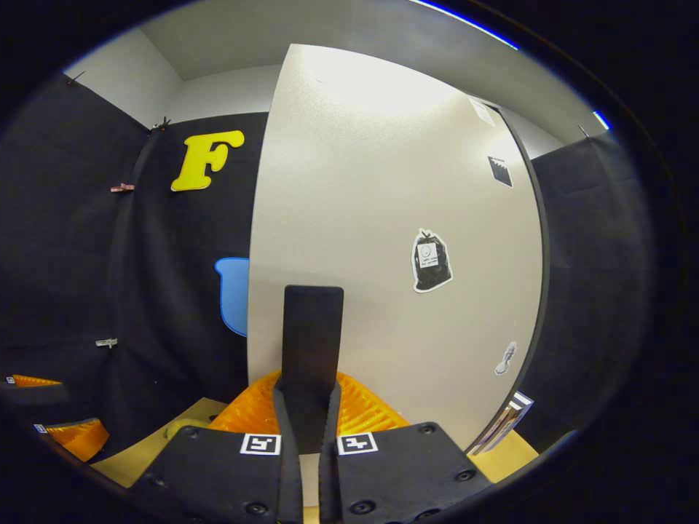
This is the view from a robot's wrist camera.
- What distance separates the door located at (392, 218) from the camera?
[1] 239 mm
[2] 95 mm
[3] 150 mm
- 3
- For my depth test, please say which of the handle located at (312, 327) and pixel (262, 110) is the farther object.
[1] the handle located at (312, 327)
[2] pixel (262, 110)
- 2
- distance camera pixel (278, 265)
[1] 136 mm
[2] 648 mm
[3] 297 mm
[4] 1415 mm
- 1
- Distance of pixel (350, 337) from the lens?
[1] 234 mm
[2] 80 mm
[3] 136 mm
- 3
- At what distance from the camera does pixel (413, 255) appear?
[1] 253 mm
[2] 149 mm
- 2
